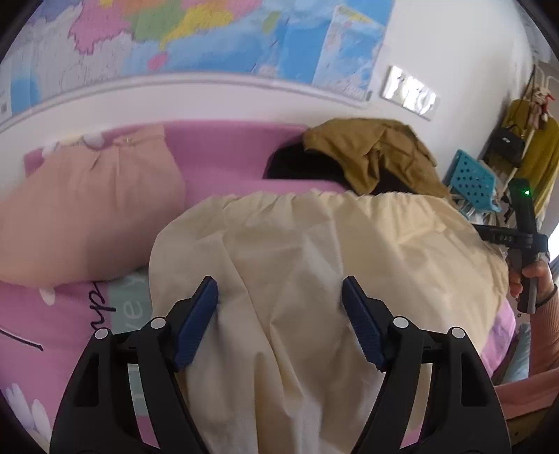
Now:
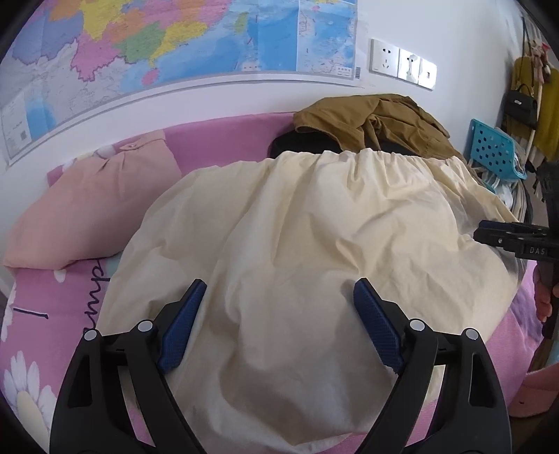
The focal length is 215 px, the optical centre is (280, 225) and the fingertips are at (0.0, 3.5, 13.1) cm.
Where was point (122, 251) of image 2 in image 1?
[126, 277]
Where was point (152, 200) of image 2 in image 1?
[162, 224]
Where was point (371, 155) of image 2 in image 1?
[391, 202]
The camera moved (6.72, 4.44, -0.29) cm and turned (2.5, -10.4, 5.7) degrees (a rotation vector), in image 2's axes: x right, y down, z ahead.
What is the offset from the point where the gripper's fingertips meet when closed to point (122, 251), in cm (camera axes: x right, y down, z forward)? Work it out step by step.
Match in image 1: (126, 277)
Lens distortion: too large to triangulate
Depth by eye ≈ 20.9 cm
Right of the camera ≈ -19.3 cm
Down from the camera ≈ 3.3 cm
From the fingertips = (right, down, depth) - fingertips = (-19.3, 3.3, 20.9) - (0.0, 3.5, 13.1) = (-19.3, -0.2, 7.8) cm
Between the fingers? no
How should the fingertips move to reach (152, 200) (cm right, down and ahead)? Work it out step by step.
Match in image 1: (162, 224)
Lens distortion: too large to triangulate
Depth by eye ≈ 23.2 cm
Right of the camera ≈ -15.9 cm
Down from the camera ≈ -3.0 cm
From the fingertips = (right, down, depth) - fingertips = (-15.9, -3.0, 23.2) - (0.0, 3.5, 13.1) = (-15.9, -6.5, 10.1) cm
Between the fingers? no
